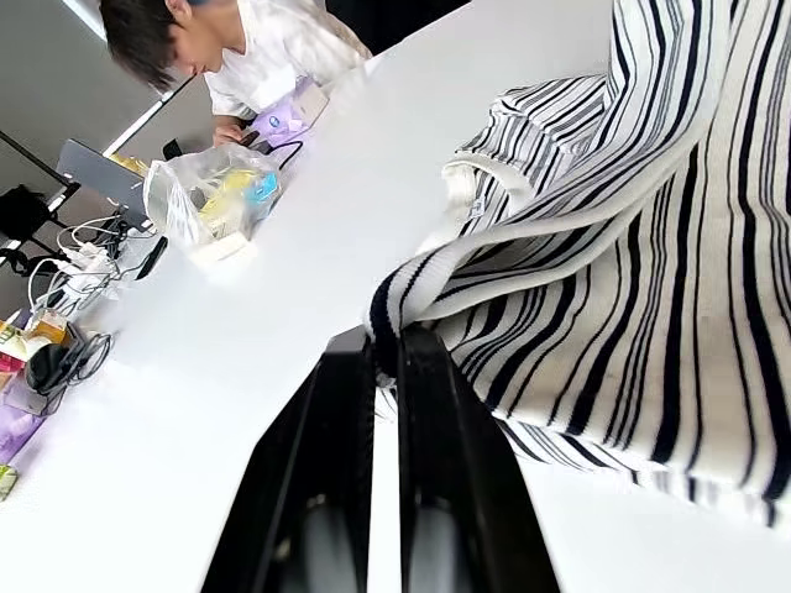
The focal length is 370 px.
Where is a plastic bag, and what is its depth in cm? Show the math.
Position in the image: (207, 197)
Endpoints: (146, 210), (279, 182)
Size in the image = sqrt((279 - 146)^2 + (210 - 182)^2) = 136 px
Physical size ≈ 19.6 cm
Distance from the camera = focal length * physical size / size in the image = 370 * 19.6 / 136 = 53.3 cm
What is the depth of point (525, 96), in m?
0.321
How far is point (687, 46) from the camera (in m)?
0.211
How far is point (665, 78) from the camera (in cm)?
21.6
